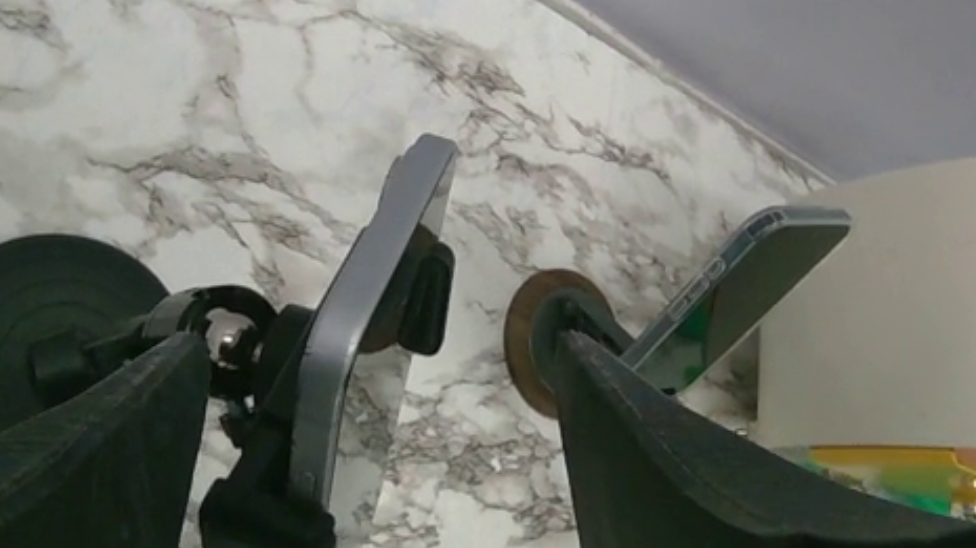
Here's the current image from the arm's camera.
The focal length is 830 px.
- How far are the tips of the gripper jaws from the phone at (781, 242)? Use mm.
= 277
